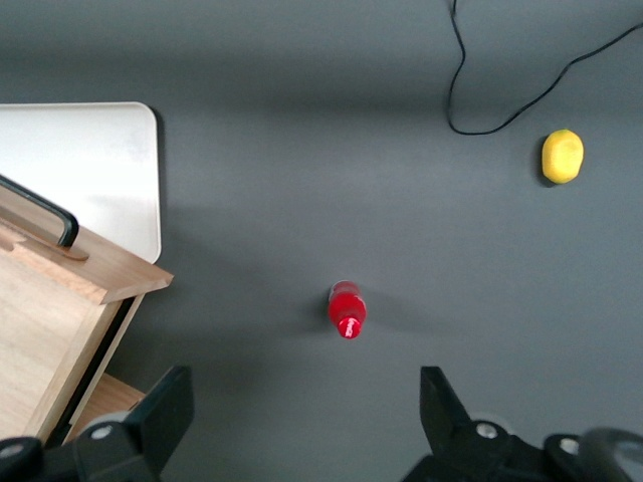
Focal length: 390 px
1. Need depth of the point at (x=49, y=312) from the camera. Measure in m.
roughly 0.435 metres
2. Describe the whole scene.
A plain grey surface is seen from above, with dark gripper fingers along the bottom edge. A light wooden box-like unit with a black handle stands at the left, beside a flat white panel with rounded corners. A small red object is near the middle, and a yellow object and a black cable are at the upper right.
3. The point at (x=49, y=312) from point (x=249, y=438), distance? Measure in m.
roughly 0.386 metres
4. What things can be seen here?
A wooden unit with a black handle, a white panel, a small red object, a yellow object, a black cable and dark gripper fingers.
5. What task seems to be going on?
The gripper seems to be over the surface with nothing held, perhaps about to pick something up, but the exact task isn't clear.
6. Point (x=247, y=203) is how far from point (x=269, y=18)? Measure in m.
roughly 0.297 metres
